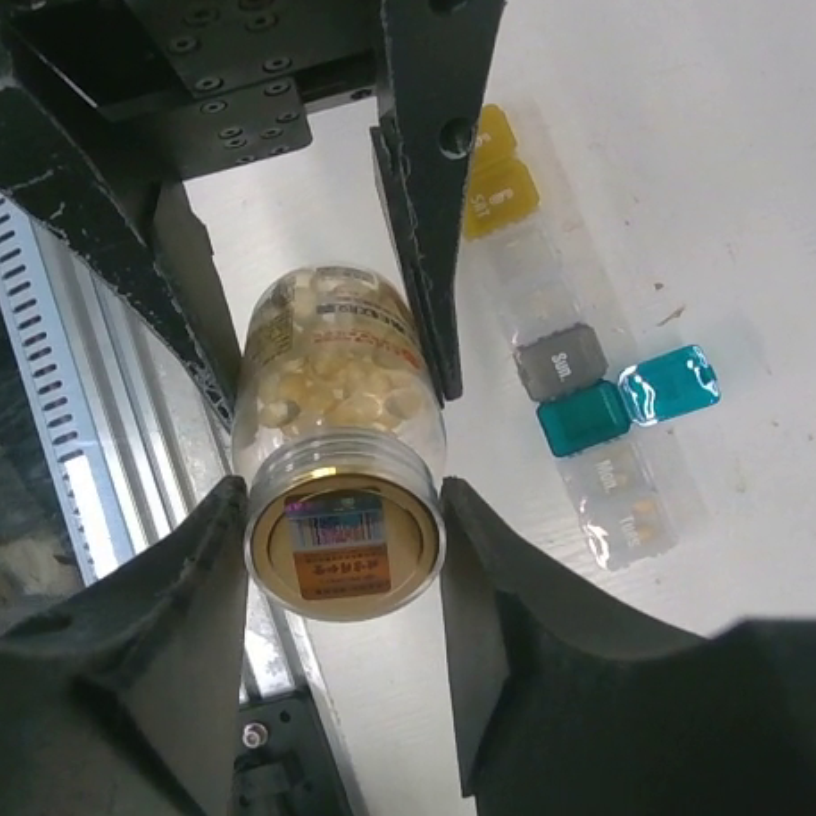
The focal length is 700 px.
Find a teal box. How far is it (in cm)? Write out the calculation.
Pixel: (586, 420)
Edge pixels: (544, 434), (622, 403)
Apparent size = sqrt((622 - 544)**2 + (434 - 403)**2) = 84 px
Actual size ~ 3.9 cm
Distance from the camera = focal length * actual size / apparent size = 700 * 3.9 / 84 = 32.5 cm
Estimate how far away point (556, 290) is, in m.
0.34
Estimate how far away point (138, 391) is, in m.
0.41
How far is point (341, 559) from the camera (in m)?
0.14
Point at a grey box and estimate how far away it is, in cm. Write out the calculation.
Pixel: (561, 363)
Edge pixels: (520, 379), (600, 348)
Apparent size = sqrt((600 - 520)**2 + (379 - 348)**2) = 86 px
Actual size ~ 4.0 cm
Distance from the camera = focal length * actual size / apparent size = 700 * 4.0 / 86 = 32.6 cm
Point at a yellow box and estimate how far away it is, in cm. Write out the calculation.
Pixel: (502, 199)
Edge pixels: (483, 172), (506, 226)
Apparent size = sqrt((506 - 483)**2 + (226 - 172)**2) = 59 px
Actual size ~ 2.9 cm
Distance from the camera = focal length * actual size / apparent size = 700 * 2.9 / 59 = 34.4 cm
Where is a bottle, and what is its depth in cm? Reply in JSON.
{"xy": [340, 429], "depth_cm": 13.7}
